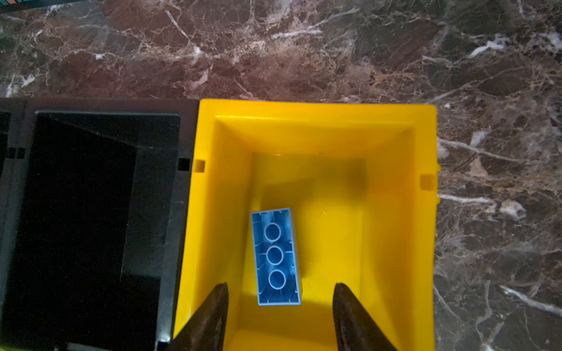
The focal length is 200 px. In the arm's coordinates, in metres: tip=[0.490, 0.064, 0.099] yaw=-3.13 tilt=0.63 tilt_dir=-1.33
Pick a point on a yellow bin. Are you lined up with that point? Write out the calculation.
Yellow bin: at (342, 163)
Where the gripper would land, going straight down: (287, 268)
Offset right in the image ≈ 0.045 m
Offset up in the image ≈ 0.074 m
Image right, in the arm's axes = (cos(yaw), sin(yaw)) = (cos(-3.13), sin(-3.13)) = (-1.000, -0.012)
Image up, in the arm's axes = (-sin(yaw), cos(yaw)) = (0.012, -1.000)
Move = offset right × image right + offset up × image up = 0.045 × (-1.000, -0.012) + 0.074 × (0.012, -1.000) = (-0.044, -0.075) m
New position = tip + move = (0.490, 0.064) + (-0.044, -0.075) = (0.446, -0.011) m
Length of the move = √((-0.044)² + (-0.075)²) = 0.087 m
Lined up (within 0.02 m)? 0.087 ≥ 0.02, so no
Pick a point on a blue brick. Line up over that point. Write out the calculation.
Blue brick: at (279, 290)
Where the gripper would land, going straight down: (287, 268)
Offset right in the image ≈ -0.005 m
Offset up in the image ≈ -0.014 m
Image right, in the arm's axes = (cos(yaw), sin(yaw)) = (cos(-3.13), sin(-3.13)) = (-1.000, -0.012)
Image up, in the arm's axes = (-sin(yaw), cos(yaw)) = (0.012, -1.000)
Move = offset right × image right + offset up × image up = -0.005 × (-1.000, -0.012) + (-0.014) × (0.012, -1.000) = (0.005, 0.014) m
New position = tip + move = (0.490, 0.064) + (0.005, 0.014) = (0.495, 0.078) m
Length of the move = √(0.005² + 0.014²) = 0.015 m
Lined up already (within 0.02 m)? 0.015 < 0.02, so yes
